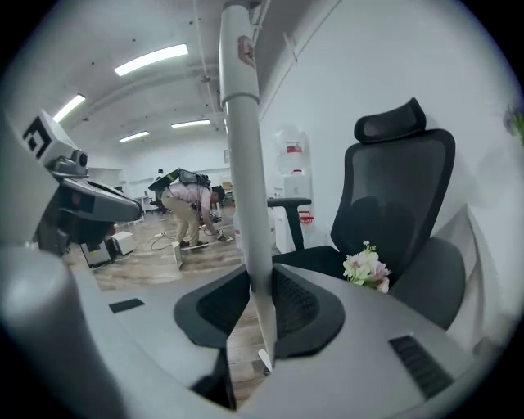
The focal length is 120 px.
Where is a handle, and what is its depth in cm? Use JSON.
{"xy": [244, 164], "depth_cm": 7.0}
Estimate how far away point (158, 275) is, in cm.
100.2
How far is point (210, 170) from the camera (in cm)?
465.8
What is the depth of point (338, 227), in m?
0.590
